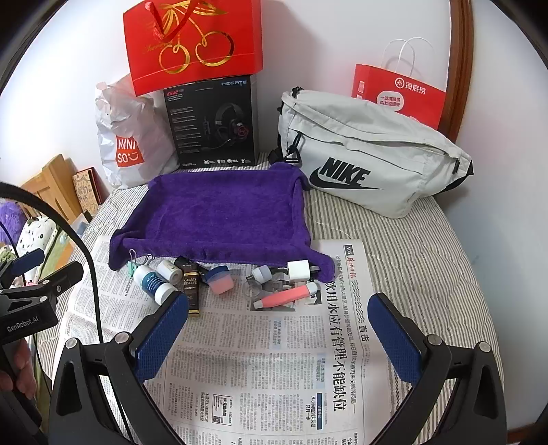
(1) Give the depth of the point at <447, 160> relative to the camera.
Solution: The point at <447, 160> sits about 284 mm away.
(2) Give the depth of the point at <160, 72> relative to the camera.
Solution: The point at <160, 72> sits about 310 mm away.
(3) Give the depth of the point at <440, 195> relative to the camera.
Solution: The point at <440, 195> sits about 488 mm away.
